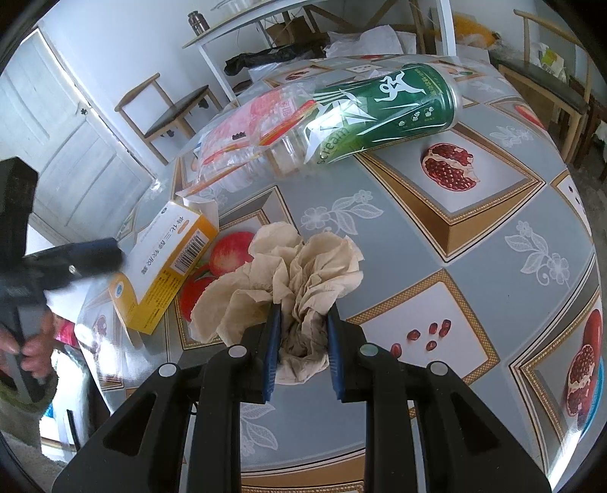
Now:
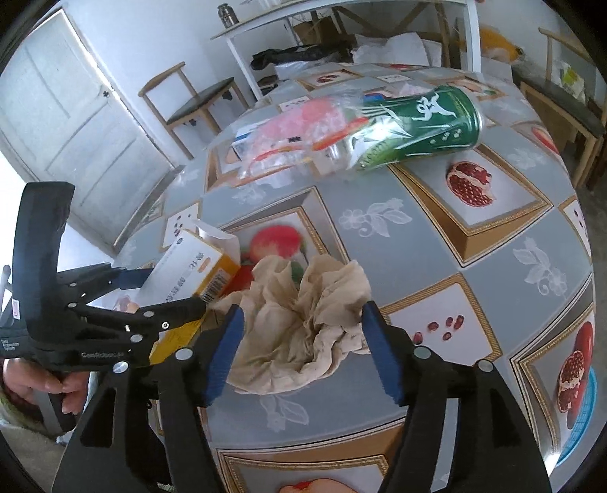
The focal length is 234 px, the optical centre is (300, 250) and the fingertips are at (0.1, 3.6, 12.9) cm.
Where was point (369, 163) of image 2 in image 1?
[330, 153]
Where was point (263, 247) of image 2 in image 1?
[224, 256]
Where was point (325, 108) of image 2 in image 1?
[275, 99]
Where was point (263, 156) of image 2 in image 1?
[210, 158]
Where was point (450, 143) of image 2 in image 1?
[422, 123]
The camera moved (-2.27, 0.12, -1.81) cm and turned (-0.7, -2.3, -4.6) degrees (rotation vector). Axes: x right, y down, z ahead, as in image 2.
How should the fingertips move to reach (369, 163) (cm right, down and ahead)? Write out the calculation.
Same point in image 1: (330, 153)
Lens distortion: too large to triangulate
Estimated depth ≈ 17.9 cm
Right of the camera ≈ 5.7 cm
Down from the camera ≈ -7.3 cm
From the fingertips = (right, down, depth) - fingertips = (5.7, -7.3, 17.9) - (0.1, 3.6, 12.9) = (5.6, -10.9, 5.0) cm
Between the fingers? no
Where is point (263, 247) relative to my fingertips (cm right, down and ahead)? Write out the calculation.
Same point in image 1: (224, 256)
Lens distortion: too large to triangulate
Estimated depth ≈ 20.4 cm
Right of the camera = (x - centre x) · depth / focal length = (263 - 300) · 20.4 / 234 = -3.2 cm
Down from the camera = (y - centre y) · depth / focal length = (247 - 250) · 20.4 / 234 = -0.3 cm
From the fingertips = (right, down, depth) - fingertips = (-3.2, -0.3, 20.4) - (0.1, 3.6, 12.9) = (-3.3, -3.9, 7.5) cm
Between the fingers? no
